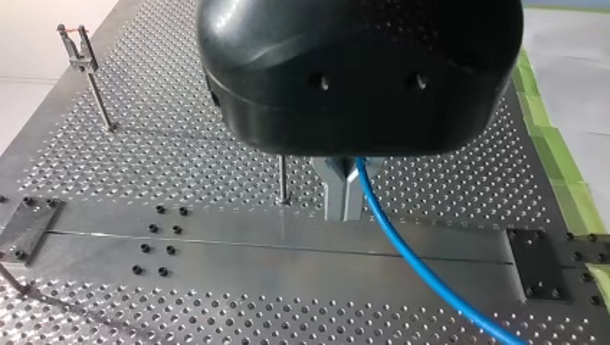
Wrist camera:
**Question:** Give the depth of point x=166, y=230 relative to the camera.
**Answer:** Somewhere near 551 mm.

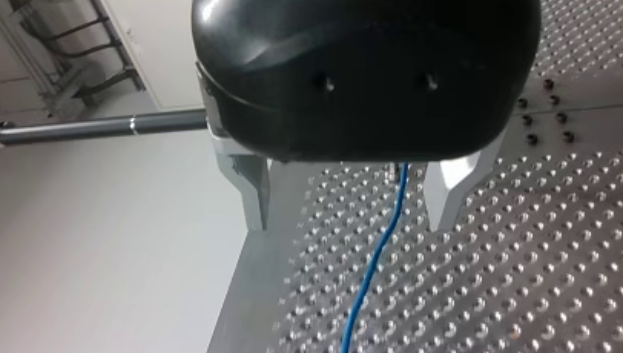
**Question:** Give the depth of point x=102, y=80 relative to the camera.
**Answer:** Somewhere near 2282 mm.

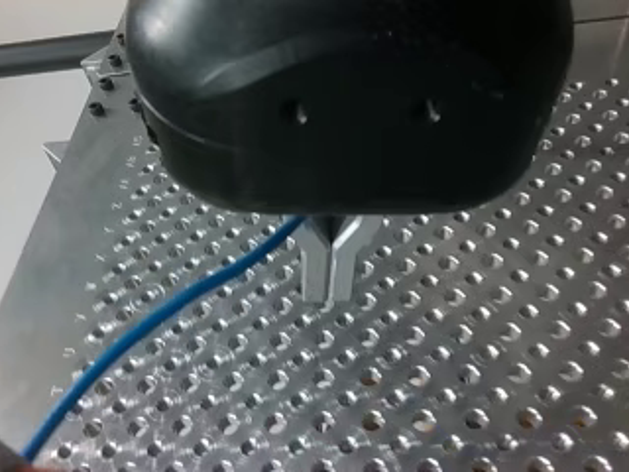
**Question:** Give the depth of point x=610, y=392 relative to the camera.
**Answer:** Somewhere near 242 mm.

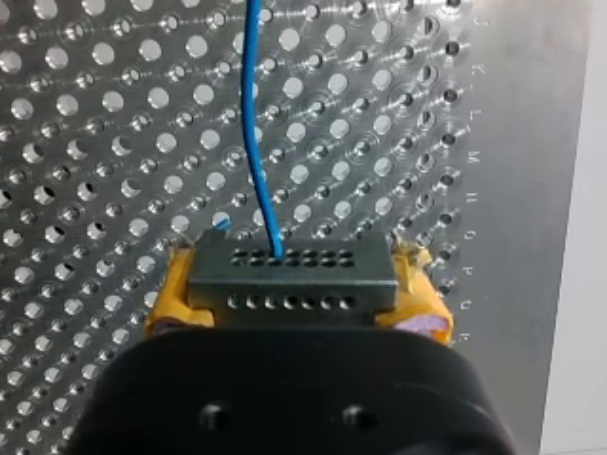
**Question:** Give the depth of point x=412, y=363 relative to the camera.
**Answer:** Somewhere near 81 mm.

